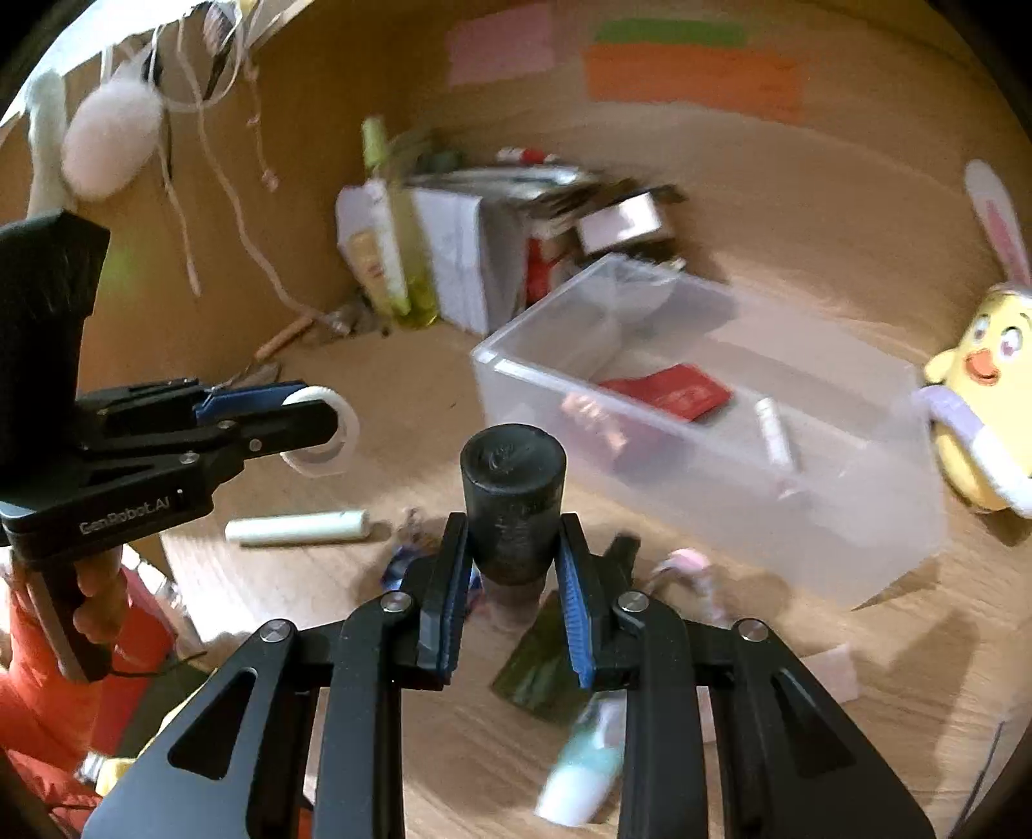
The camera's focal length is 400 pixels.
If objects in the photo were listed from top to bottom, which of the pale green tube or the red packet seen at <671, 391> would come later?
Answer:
The pale green tube
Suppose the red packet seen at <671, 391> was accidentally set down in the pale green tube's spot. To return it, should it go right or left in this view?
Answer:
Right
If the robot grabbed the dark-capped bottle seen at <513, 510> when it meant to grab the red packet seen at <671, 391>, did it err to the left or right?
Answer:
Left
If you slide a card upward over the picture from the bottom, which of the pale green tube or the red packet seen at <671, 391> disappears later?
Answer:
The red packet
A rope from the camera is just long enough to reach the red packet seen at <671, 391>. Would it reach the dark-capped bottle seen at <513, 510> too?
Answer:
Yes
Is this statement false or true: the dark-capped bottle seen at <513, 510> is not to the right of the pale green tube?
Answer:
False
